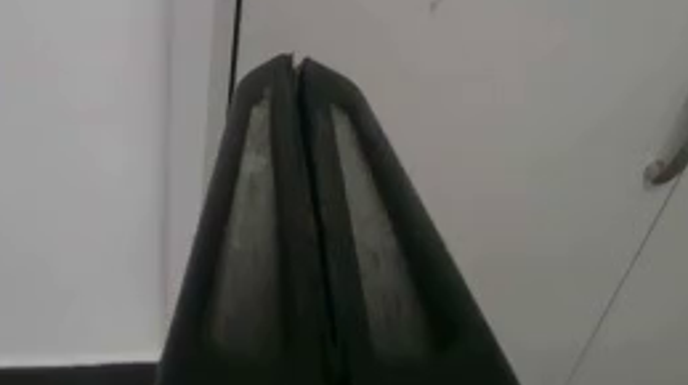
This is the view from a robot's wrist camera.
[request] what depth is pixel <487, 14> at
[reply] Around 0.289 meters.
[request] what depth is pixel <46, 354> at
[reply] Around 0.740 meters.
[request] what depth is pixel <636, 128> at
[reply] Around 0.348 meters.
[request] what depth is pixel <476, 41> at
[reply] Around 0.294 meters.
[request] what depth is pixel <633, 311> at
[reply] Around 0.444 meters.
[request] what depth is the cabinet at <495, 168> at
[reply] Around 0.337 meters.
